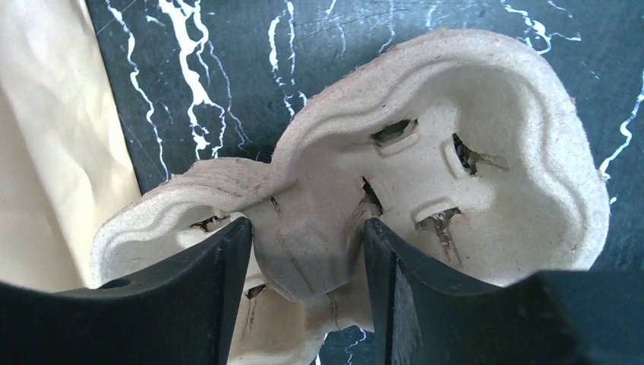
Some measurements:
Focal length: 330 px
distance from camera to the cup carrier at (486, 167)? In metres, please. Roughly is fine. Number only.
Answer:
0.13
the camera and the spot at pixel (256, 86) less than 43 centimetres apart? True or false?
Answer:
true
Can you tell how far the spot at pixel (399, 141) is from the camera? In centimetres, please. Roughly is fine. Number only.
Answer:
13
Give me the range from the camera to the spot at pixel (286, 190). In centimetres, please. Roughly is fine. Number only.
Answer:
13
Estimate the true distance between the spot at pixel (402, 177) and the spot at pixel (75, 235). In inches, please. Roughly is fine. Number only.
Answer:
7
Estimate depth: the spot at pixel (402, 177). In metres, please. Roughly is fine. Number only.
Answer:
0.14
